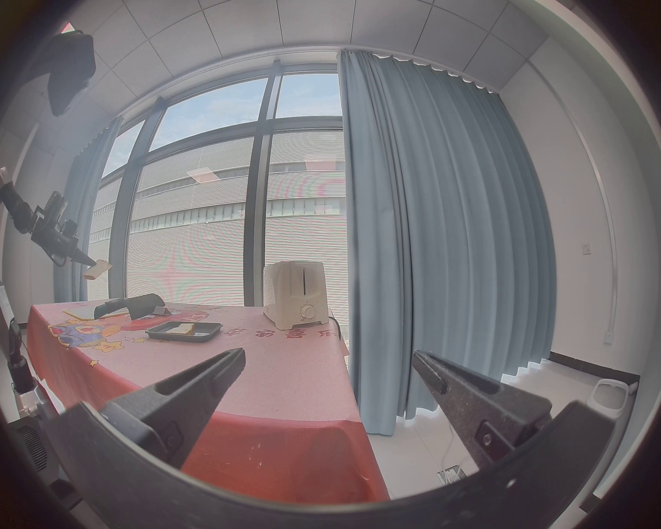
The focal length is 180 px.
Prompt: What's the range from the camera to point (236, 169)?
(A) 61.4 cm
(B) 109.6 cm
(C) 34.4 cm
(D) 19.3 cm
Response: (B) 109.6 cm

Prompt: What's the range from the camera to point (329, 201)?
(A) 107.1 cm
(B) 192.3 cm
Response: (A) 107.1 cm

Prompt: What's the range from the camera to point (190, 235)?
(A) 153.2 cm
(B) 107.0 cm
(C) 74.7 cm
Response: (B) 107.0 cm

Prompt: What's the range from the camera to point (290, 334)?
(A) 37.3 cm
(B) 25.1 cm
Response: (A) 37.3 cm

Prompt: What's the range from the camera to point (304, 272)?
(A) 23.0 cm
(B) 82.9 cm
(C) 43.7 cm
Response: (C) 43.7 cm

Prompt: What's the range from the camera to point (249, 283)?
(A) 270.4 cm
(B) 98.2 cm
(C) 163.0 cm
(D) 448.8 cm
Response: (B) 98.2 cm

